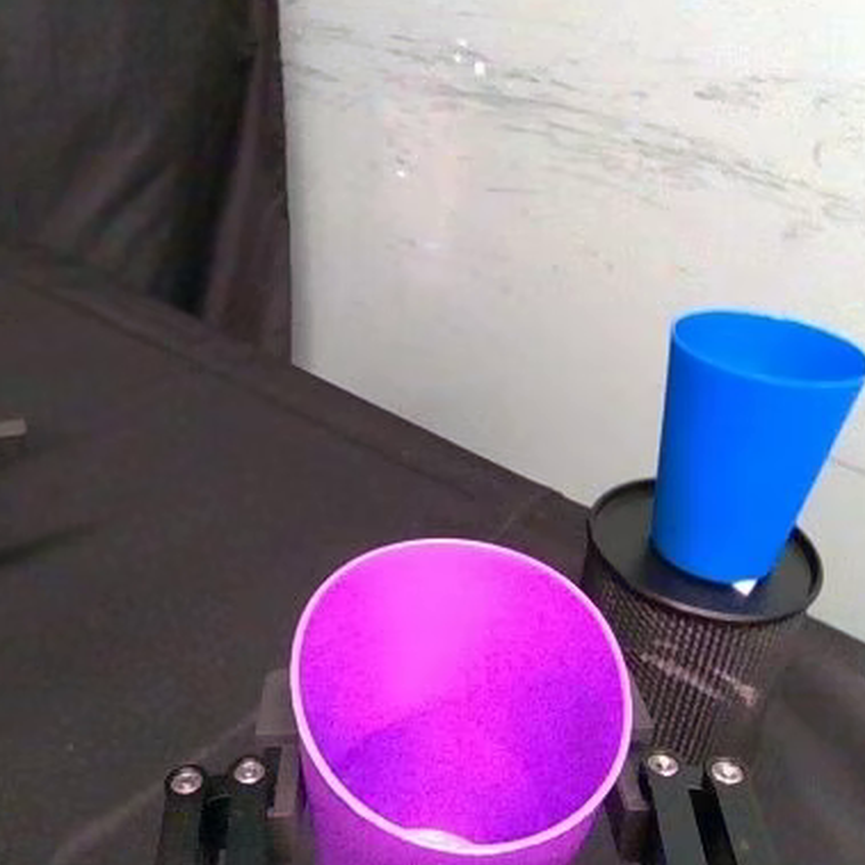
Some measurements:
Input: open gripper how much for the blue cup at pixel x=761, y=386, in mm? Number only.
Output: 52
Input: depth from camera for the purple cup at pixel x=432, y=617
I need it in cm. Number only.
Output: 16.6
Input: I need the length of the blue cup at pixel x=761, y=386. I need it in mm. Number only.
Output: 94
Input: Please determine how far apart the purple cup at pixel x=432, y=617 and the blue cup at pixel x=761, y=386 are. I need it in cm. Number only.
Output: 15.6
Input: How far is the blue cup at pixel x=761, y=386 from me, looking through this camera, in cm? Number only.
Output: 27.2
